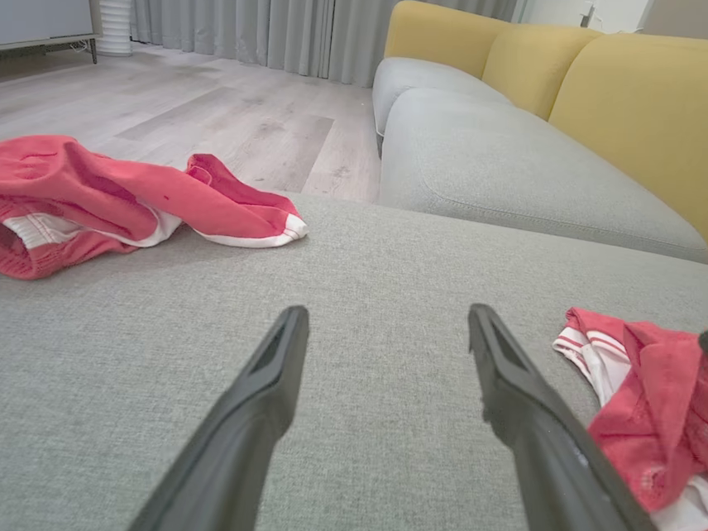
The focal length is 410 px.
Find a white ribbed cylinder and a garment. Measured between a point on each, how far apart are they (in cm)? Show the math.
White ribbed cylinder: pixel (112, 45), depth ≈ 257.1 cm
Garment: pixel (27, 203), depth ≈ 23.9 cm
Difference in the image plane ≈ 220.1 cm
Depth difference = 257.1 − 23.9 = 233.2 cm
Straight-line distance = √(difference in the image plane² + depth difference²) = √(220.1² + 233.2²) = 320.7 cm
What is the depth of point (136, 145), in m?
1.428
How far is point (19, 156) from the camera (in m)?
0.282
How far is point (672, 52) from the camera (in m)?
0.990
